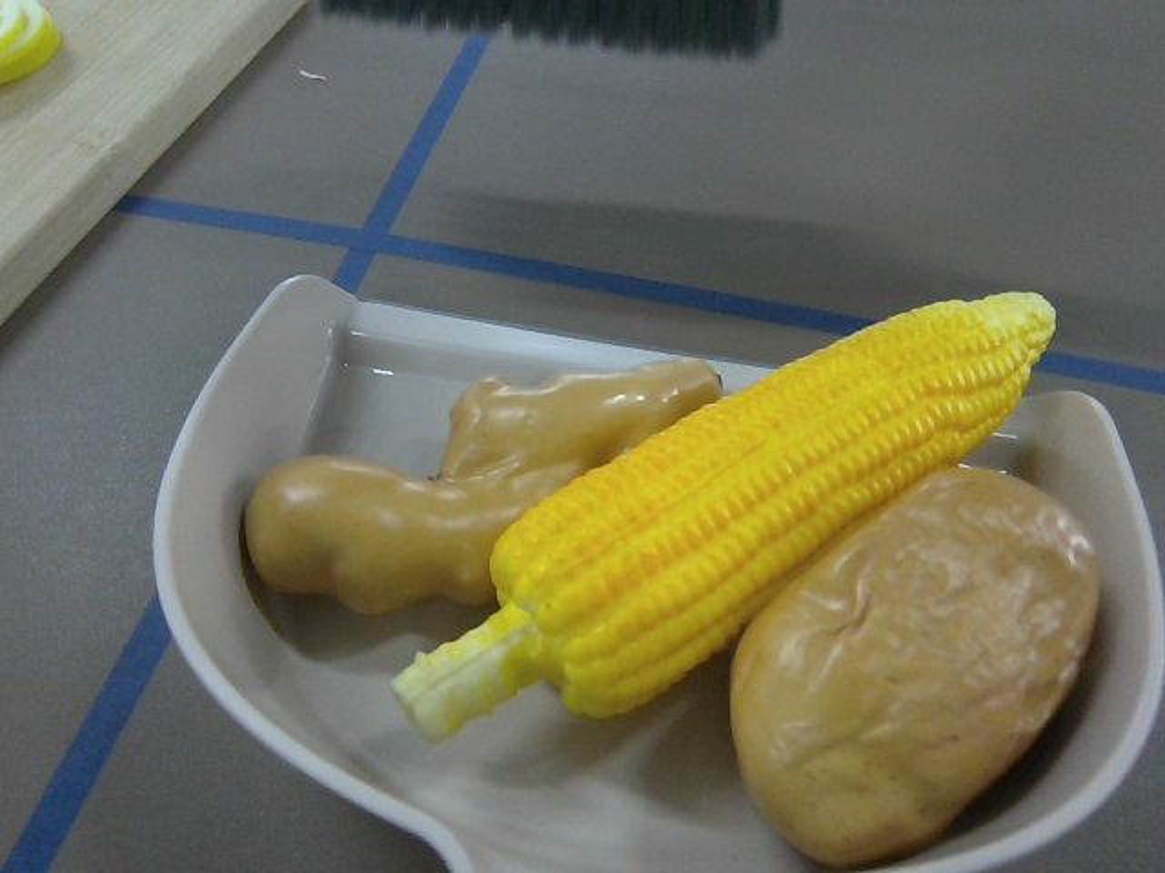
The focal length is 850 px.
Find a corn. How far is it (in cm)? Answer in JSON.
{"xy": [765, 510], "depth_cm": 18.5}
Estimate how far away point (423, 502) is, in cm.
20.1
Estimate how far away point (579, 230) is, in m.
0.308
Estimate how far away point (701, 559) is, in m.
0.179
